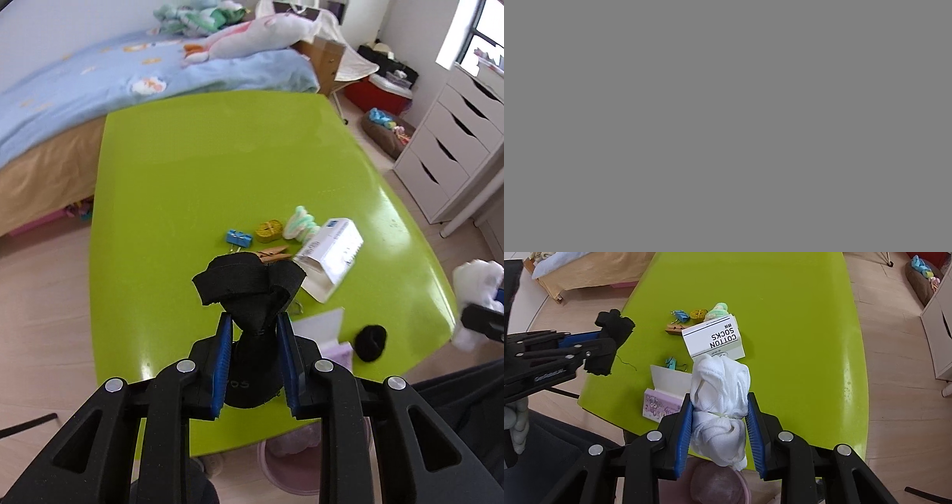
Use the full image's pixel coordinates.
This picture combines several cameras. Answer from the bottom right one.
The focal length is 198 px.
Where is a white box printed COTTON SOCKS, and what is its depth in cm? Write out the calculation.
Pixel: (715, 340)
Endpoints: (688, 351), (740, 334)
Size in the image = sqrt((740 - 688)**2 + (351 - 334)**2) = 55 px
Physical size ~ 6.5 cm
Distance = focal length * physical size / size in the image = 198 * 6.5 / 55 = 23.4 cm
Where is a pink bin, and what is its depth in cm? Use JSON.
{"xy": [705, 499], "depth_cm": 45.3}
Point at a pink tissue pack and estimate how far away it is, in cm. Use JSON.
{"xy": [662, 406], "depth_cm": 23.6}
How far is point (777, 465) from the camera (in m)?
0.06
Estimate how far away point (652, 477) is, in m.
0.06
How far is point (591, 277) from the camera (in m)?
0.88
